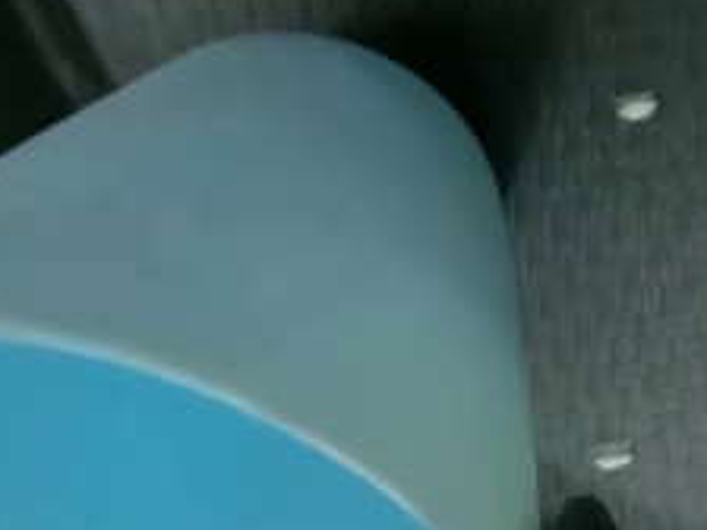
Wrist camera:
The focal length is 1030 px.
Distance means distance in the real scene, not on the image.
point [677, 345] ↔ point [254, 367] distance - 10.1 centimeters
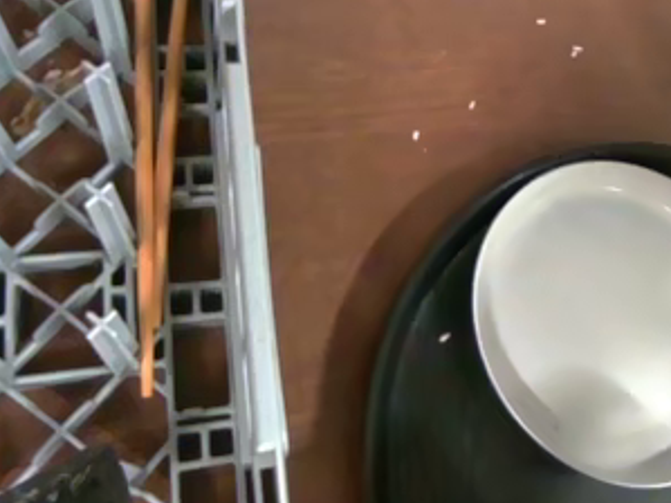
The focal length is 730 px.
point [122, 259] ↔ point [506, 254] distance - 19.8 centimeters
